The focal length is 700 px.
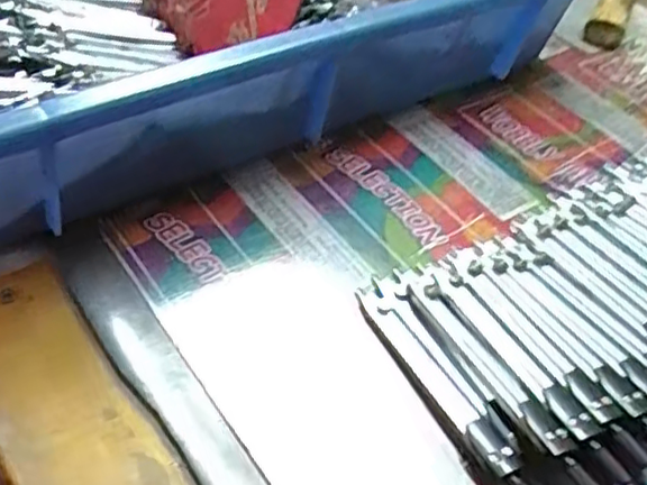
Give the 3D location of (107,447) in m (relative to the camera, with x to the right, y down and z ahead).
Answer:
(-0.081, 0.077, 0.251)

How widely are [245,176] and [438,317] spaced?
4.77 inches

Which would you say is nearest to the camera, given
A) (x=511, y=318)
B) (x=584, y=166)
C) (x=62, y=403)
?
(x=62, y=403)

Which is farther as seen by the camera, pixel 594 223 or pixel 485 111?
pixel 485 111

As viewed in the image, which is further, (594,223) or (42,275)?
(594,223)

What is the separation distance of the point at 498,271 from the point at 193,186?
15.1 centimetres

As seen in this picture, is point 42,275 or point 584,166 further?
point 584,166

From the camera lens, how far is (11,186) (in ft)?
0.90

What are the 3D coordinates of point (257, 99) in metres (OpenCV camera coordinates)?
(-0.032, -0.068, 0.332)

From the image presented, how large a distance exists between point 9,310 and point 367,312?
0.16 m

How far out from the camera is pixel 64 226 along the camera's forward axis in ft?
1.01

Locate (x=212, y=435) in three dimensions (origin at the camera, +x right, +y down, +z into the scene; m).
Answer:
(-0.042, 0.073, 0.261)

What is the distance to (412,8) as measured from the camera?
358 millimetres

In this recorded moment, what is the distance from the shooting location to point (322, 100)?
36.5 centimetres

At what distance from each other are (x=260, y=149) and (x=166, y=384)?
0.14m

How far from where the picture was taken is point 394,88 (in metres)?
0.41

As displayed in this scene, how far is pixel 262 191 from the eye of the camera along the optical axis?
36.3cm

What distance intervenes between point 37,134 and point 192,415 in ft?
0.41

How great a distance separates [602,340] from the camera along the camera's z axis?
31.9 cm

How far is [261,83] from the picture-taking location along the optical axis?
32.5 cm

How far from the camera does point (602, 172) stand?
422mm

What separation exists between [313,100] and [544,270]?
0.449 ft

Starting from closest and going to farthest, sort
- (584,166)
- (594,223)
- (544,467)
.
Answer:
(544,467) < (594,223) < (584,166)
